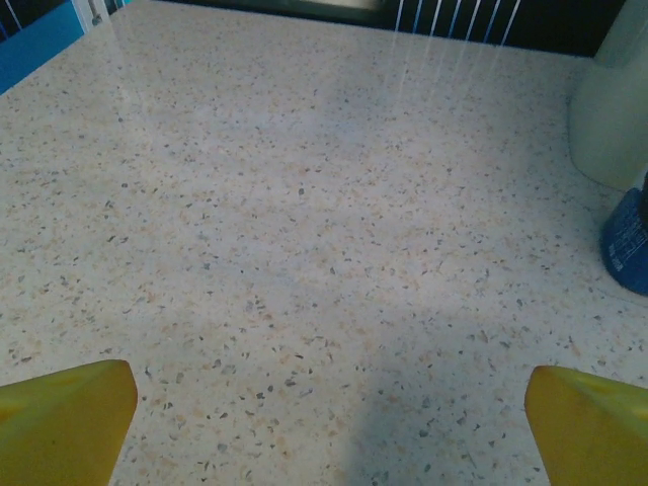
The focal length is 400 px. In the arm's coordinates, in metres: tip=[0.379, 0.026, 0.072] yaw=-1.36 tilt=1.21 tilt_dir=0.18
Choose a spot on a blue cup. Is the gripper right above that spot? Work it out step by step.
Blue cup: pixel (628, 238)
Spot straight below the gripper: (315, 456)
Gap right in the image ≈ 0.147 m
Gap up in the image ≈ 0.093 m
Image right, in the arm's axes = (cos(yaw), sin(yaw)) = (cos(-1.36), sin(-1.36)) = (0.209, -0.978)
Image up, in the arm's axes = (-sin(yaw), cos(yaw)) = (0.978, 0.209)
Move = gap right × image right + gap up × image up = 0.147 × (0.209, -0.978) + 0.093 × (0.978, 0.209) = (0.122, -0.124) m
Target = tip + move = (0.379, 0.026) + (0.122, -0.124) = (0.501, -0.098) m
Distance to move = √(0.122² + (-0.124)²) = 0.174 m
Lined up (within 0.02 m)? 0.174 ≥ 0.02, so no
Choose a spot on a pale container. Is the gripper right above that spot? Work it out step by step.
Pale container: pixel (615, 101)
Spot straight below the gripper: (315, 456)
Gap right in the image ≈ 0.165 m
Gap up in the image ≈ 0.178 m
Image right, in the arm's axes = (cos(yaw), sin(yaw)) = (cos(-1.36), sin(-1.36)) = (0.209, -0.978)
Image up, in the arm's axes = (-sin(yaw), cos(yaw)) = (0.978, 0.209)
Move = gap right × image right + gap up × image up = 0.165 × (0.209, -0.978) + 0.178 × (0.978, 0.209) = (0.209, -0.124) m
Target = tip + move = (0.379, 0.026) + (0.209, -0.124) = (0.588, -0.098) m
Distance to move = √(0.209² + (-0.124)²) = 0.243 m
Lined up (within 0.02 m)? 0.243 ≥ 0.02, so no
